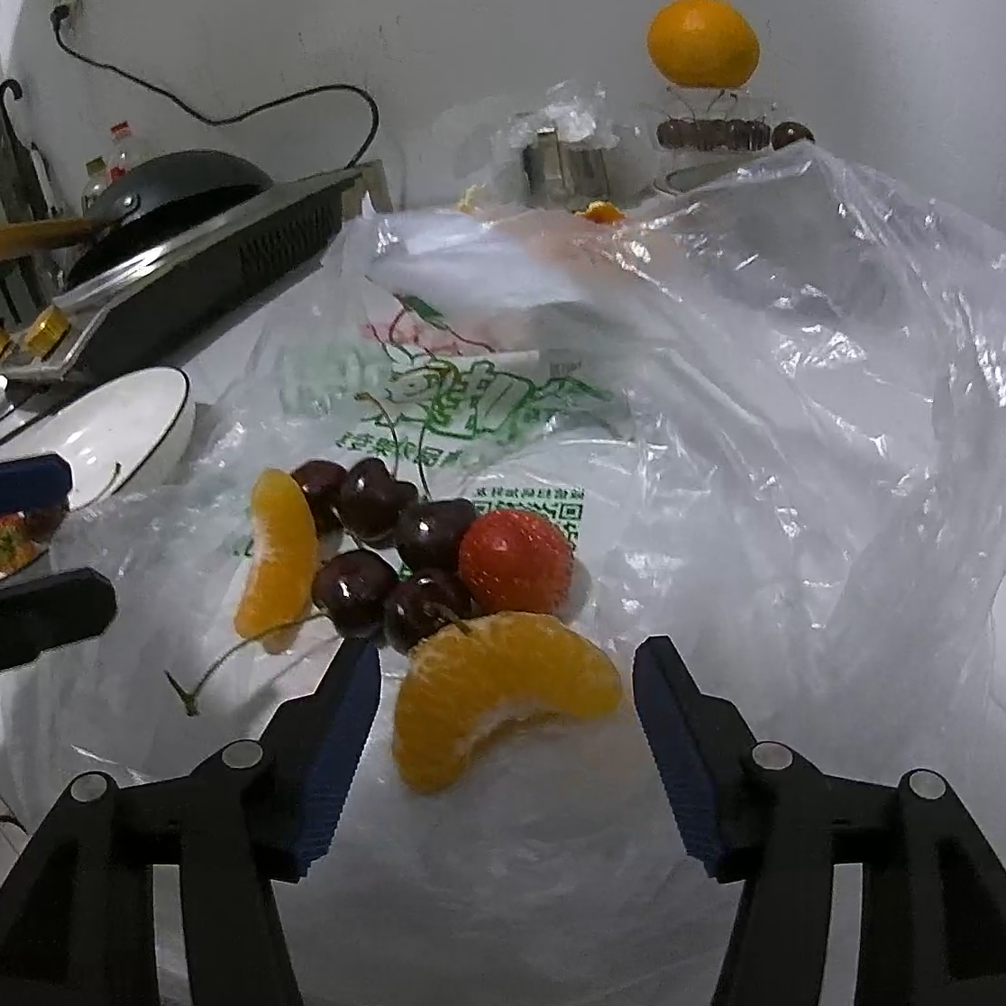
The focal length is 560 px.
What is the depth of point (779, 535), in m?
0.145
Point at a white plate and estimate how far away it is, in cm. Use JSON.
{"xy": [120, 434], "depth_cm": 29.3}
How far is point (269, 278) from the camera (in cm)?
48.3
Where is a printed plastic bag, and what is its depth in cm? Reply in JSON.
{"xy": [776, 397], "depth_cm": 13.9}
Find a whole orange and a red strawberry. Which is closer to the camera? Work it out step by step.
Whole orange: at (696, 40), depth ≈ 30.1 cm
Red strawberry: at (516, 560), depth ≈ 14.4 cm
Comparison: 14.4 < 30.1
Answer: red strawberry
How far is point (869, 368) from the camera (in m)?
0.116
